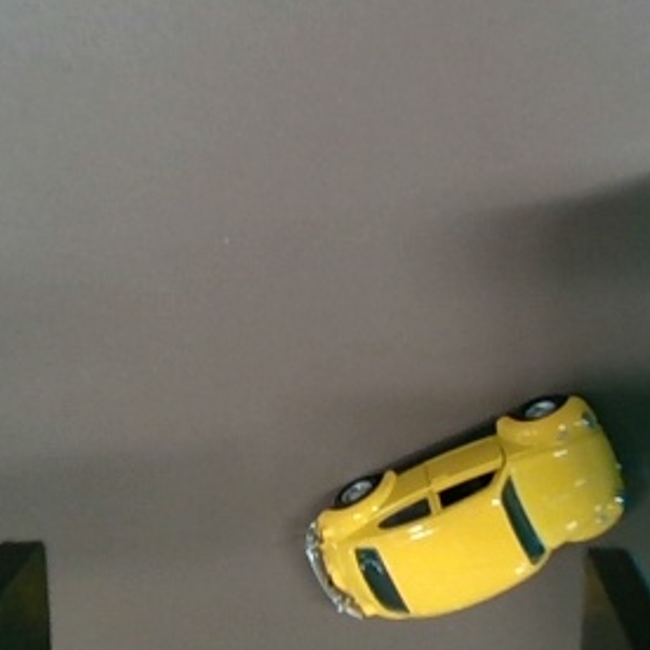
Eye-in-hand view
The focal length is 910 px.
Is the yellow beetle car too wide relative to a 10cm gripper opening?
A: No
B: Yes
A
Should the yellow beetle car go left or right if it is to be horizontally centred in this photo?
A: right
B: left
B
